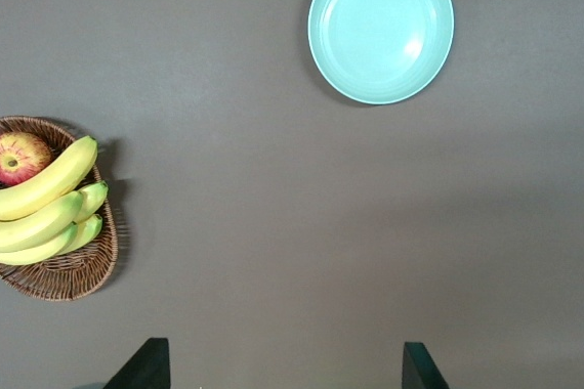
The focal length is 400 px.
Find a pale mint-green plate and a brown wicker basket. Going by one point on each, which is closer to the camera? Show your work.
Pale mint-green plate: at (380, 31), depth ≈ 55.4 cm
Brown wicker basket: at (68, 276), depth ≈ 61.7 cm
Comparison: 55.4 < 61.7
Closer to the camera: pale mint-green plate
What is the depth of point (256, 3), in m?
0.543
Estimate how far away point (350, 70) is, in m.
0.565
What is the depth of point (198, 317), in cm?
65.8
